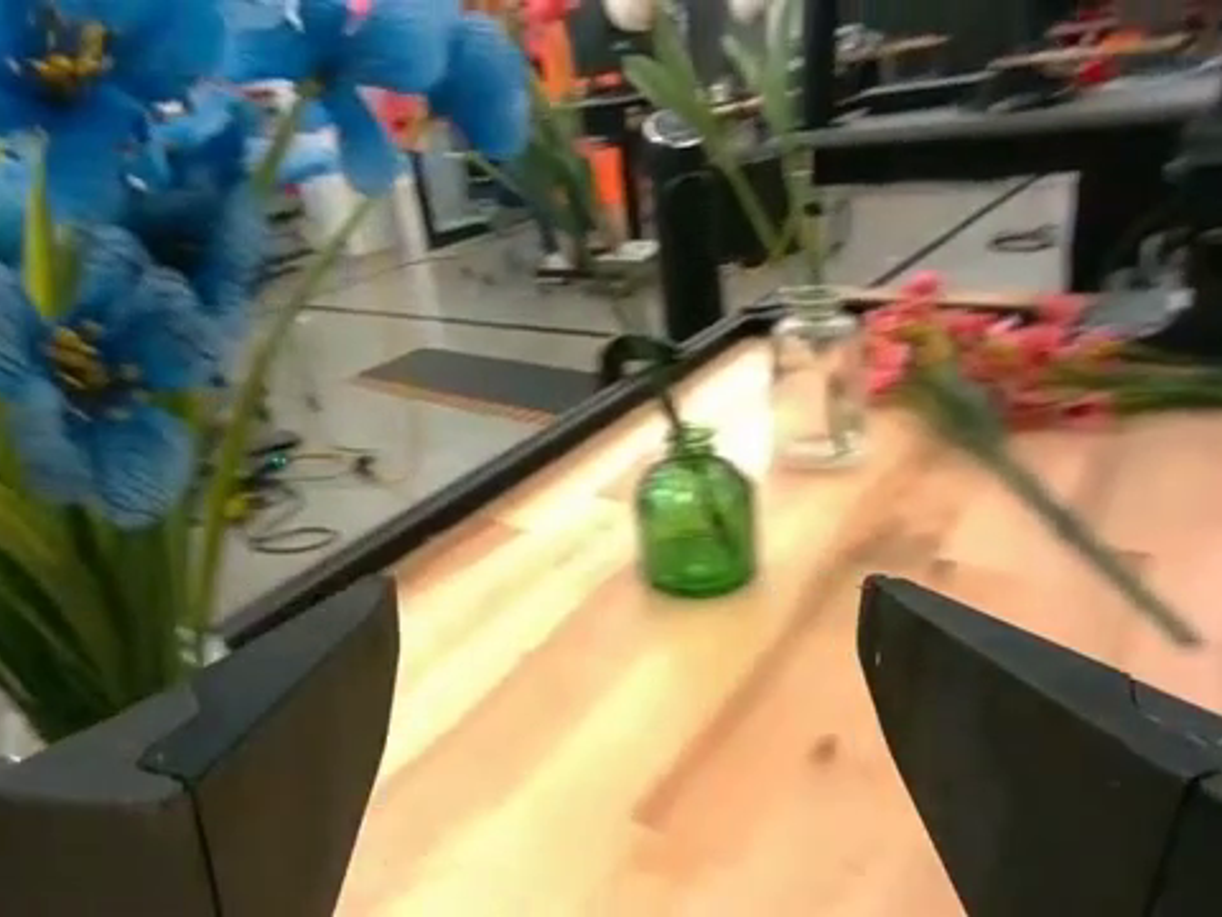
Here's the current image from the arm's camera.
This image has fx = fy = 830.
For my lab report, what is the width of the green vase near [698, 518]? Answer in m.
About 0.059 metres, judging by the image.
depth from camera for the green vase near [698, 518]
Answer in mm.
Around 416 millimetres.
